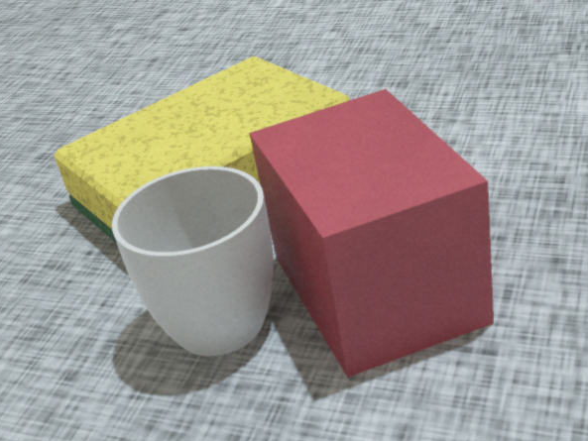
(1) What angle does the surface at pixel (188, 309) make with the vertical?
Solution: 7°
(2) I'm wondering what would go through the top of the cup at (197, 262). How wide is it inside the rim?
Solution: 0.04 metres
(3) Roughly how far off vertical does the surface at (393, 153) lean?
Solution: 90°
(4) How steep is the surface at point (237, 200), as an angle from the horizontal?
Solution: 88°
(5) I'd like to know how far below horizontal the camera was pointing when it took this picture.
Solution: 34°
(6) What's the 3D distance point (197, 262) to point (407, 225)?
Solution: 0.06 metres
